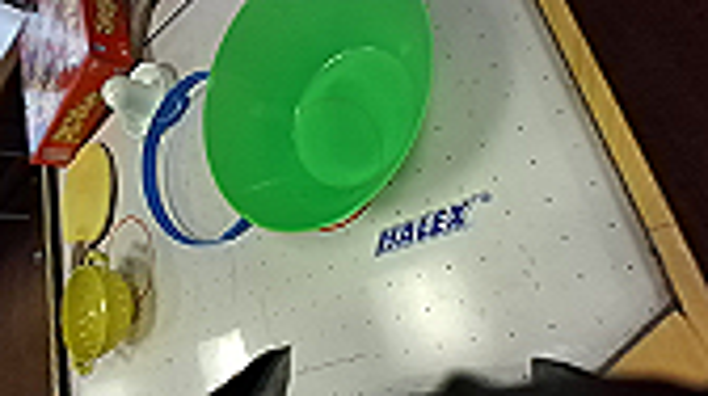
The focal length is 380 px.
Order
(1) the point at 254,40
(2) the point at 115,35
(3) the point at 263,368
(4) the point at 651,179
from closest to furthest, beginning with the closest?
(3) the point at 263,368 < (4) the point at 651,179 < (1) the point at 254,40 < (2) the point at 115,35

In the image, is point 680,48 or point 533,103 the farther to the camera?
point 680,48

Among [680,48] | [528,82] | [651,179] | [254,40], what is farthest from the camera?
[680,48]

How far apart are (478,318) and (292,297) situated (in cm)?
17.2

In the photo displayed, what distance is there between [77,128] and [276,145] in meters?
0.450

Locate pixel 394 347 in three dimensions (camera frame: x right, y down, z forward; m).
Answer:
(0.032, 0.116, 0.296)

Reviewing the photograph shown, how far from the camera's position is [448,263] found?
0.908 feet

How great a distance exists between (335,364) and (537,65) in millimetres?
279

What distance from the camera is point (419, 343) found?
0.933ft

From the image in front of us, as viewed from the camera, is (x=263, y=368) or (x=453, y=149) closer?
(x=263, y=368)

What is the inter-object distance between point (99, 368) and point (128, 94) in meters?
0.400

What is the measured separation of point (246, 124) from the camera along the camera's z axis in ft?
1.145

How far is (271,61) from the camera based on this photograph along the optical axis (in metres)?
0.343

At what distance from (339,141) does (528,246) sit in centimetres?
17.8

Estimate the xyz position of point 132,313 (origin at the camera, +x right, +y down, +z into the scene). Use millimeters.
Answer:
(-285, 151, 493)

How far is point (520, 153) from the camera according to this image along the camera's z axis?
0.255 m

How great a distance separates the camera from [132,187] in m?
0.550

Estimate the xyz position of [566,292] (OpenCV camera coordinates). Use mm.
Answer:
(131, 58, 233)

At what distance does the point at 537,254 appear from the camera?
0.244 m

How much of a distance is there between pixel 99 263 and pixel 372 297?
0.390 meters

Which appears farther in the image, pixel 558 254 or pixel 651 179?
pixel 558 254

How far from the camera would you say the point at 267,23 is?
32.4cm

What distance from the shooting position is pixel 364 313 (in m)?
0.313
